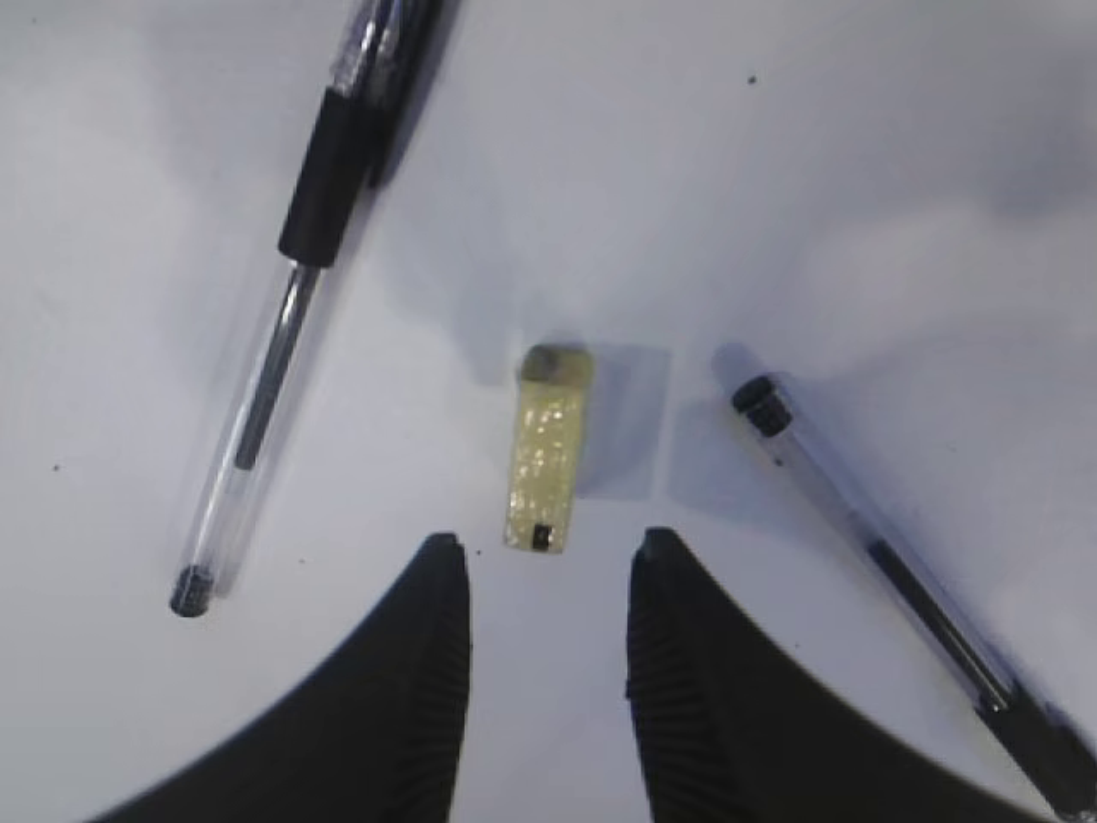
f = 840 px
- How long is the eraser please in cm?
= 4
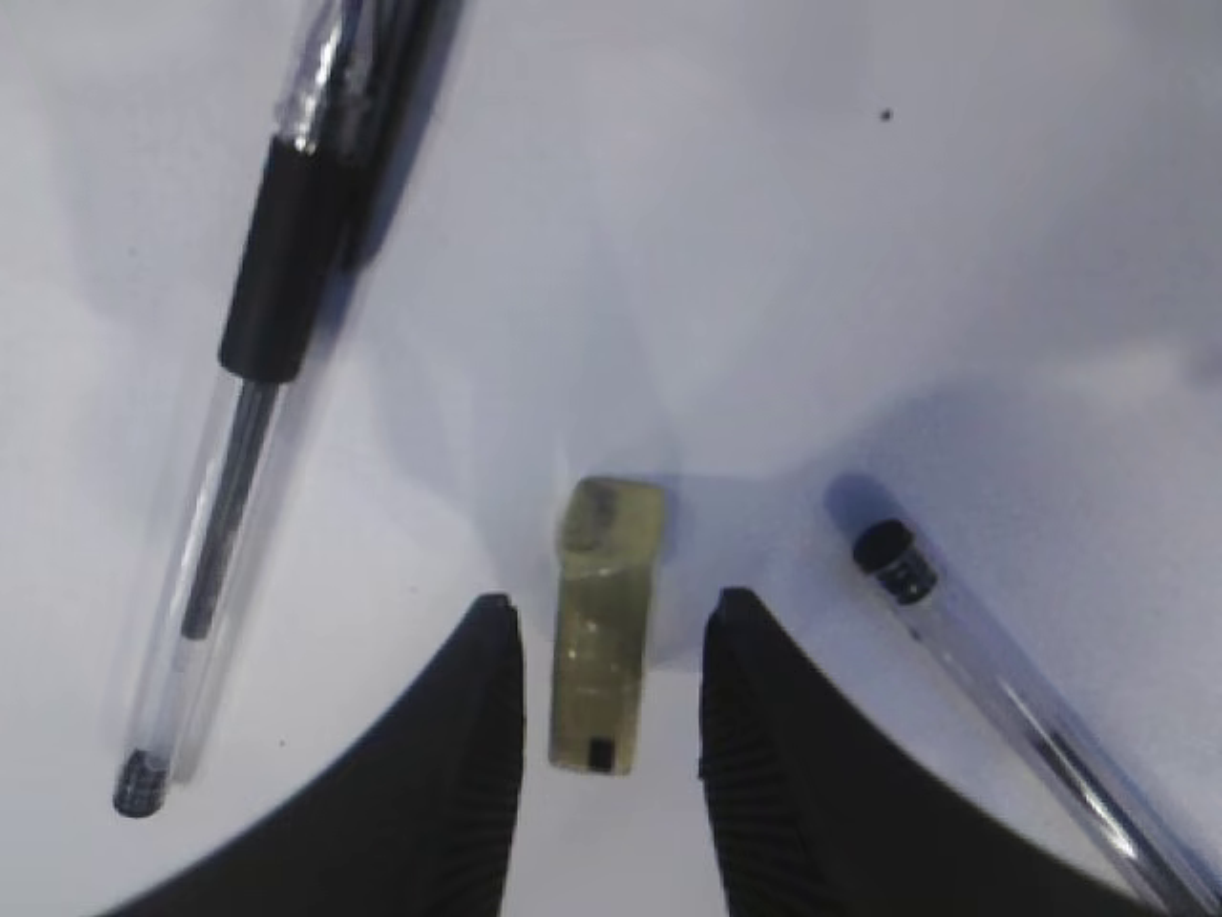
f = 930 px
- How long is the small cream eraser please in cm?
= 4
